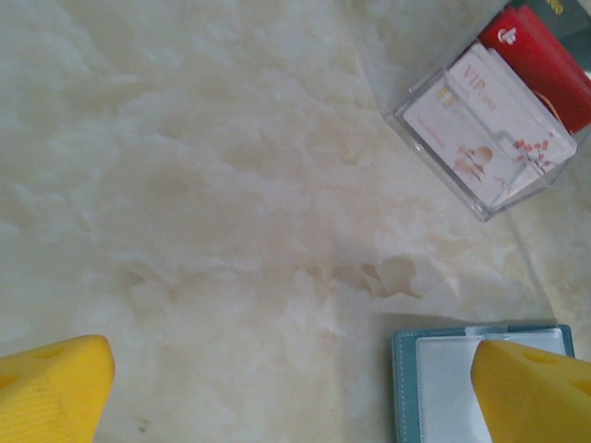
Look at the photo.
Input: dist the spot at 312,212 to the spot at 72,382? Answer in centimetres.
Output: Looks like 15.6 cm.
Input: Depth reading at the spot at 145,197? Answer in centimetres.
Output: Its depth is about 18.6 cm.
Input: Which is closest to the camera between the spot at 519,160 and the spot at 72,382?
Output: Going with the spot at 72,382.
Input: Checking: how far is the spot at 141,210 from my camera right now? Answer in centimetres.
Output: I'd estimate 18.3 cm.
